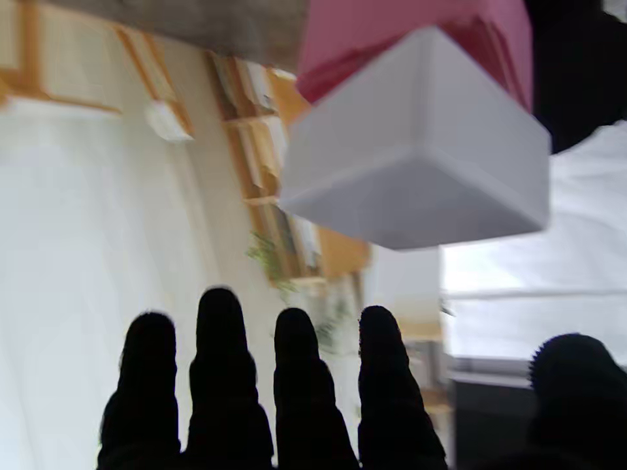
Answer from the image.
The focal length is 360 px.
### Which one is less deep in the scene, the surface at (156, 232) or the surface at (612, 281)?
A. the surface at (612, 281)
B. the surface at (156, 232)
B.

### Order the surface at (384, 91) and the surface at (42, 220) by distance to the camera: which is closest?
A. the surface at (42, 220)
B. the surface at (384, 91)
B.

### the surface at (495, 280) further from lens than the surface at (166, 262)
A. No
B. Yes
B.

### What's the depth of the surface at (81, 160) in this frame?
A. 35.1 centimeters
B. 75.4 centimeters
A.

